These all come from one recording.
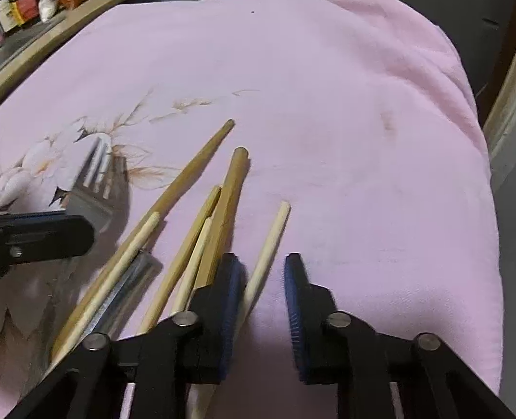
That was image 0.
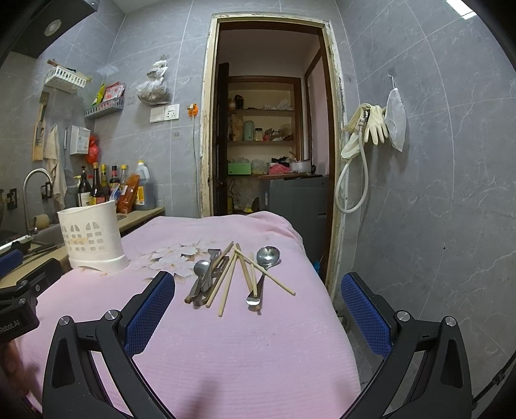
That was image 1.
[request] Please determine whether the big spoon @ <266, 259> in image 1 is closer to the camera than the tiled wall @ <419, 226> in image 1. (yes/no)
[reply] Yes
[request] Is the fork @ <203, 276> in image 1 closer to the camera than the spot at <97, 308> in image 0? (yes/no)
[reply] No
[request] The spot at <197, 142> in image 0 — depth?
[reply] Approximately 17.0 centimeters
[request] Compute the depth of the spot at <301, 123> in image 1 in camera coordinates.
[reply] Approximately 202.3 centimeters
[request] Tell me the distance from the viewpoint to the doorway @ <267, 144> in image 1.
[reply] Approximately 219.1 centimeters
